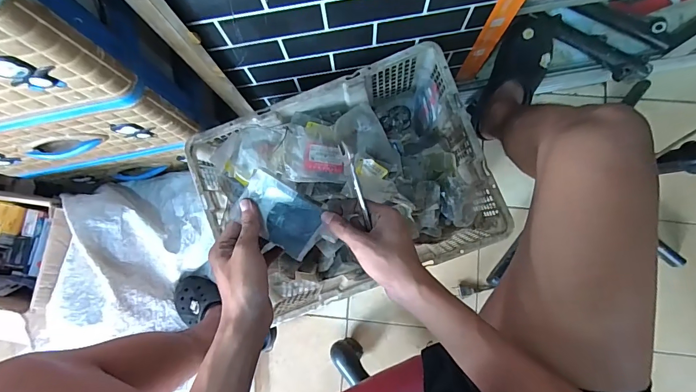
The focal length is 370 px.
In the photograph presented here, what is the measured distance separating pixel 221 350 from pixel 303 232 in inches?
5.73

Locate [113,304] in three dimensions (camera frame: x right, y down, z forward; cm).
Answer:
(-44.9, 20.7, 72.1)

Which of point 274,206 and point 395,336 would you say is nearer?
point 274,206

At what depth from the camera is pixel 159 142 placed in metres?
0.706

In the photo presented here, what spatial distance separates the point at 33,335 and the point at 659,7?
1.567 meters

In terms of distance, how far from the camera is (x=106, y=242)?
737 millimetres

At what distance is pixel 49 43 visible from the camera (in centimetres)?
38.4

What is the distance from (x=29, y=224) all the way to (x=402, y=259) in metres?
0.838

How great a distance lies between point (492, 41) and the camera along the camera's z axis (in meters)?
0.702

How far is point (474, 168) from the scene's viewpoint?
626mm

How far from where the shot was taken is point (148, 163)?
82.9 centimetres

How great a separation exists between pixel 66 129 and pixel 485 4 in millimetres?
691

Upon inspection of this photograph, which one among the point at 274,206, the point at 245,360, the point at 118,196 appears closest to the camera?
the point at 245,360

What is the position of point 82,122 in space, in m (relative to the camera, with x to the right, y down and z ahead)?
(-0.405, -0.113, 0.568)

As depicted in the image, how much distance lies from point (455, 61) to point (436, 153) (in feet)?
0.672

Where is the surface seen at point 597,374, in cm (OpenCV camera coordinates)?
(22.7, 16.3, 34.5)

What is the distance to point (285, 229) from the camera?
42.5 cm

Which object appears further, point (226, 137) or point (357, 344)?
point (357, 344)

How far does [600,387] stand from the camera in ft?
1.125

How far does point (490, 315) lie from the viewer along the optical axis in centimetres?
43.6

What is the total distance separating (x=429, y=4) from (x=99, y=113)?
1.697 ft

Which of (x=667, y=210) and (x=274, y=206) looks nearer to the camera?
(x=274, y=206)

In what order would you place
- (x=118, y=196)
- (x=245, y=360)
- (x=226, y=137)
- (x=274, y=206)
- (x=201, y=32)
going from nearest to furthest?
1. (x=245, y=360)
2. (x=274, y=206)
3. (x=201, y=32)
4. (x=226, y=137)
5. (x=118, y=196)
